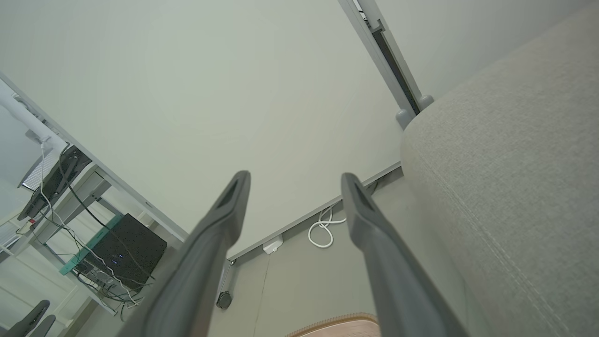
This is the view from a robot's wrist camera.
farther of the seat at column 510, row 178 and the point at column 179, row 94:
the point at column 179, row 94
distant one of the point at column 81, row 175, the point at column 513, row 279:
the point at column 81, row 175
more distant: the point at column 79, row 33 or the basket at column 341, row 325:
the point at column 79, row 33
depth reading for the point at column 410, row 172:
40.6 centimetres
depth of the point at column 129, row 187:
88.2 centimetres
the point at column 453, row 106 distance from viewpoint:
37.0 centimetres
